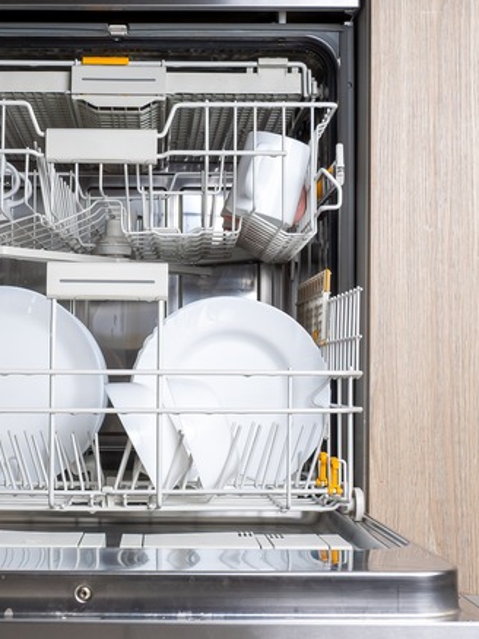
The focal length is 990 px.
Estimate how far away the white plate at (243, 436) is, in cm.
123.5
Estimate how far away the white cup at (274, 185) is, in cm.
112.4
